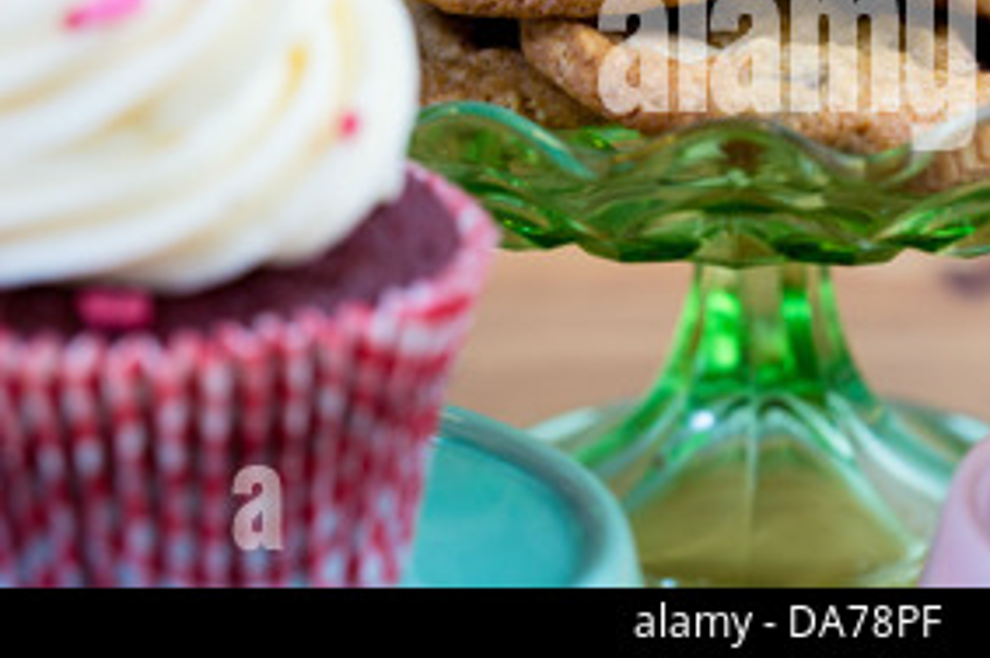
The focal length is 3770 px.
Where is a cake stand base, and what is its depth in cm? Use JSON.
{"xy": [771, 449], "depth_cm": 55.4}
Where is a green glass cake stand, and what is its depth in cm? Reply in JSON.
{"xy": [757, 327], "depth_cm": 56.1}
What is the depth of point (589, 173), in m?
0.45
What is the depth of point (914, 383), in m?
0.59
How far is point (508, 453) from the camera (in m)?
0.47
